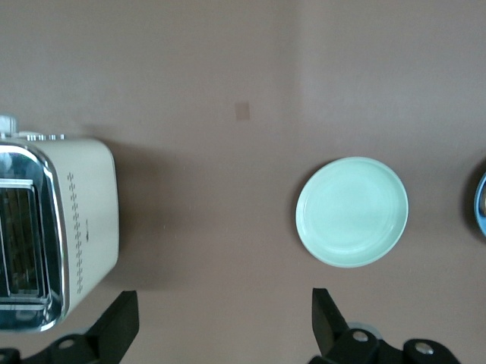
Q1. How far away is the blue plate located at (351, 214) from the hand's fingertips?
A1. 41.9 cm.

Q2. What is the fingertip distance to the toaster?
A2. 28.9 cm.

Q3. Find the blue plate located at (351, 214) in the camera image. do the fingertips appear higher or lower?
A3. Lower.

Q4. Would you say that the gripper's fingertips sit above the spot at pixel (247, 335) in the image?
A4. Yes.

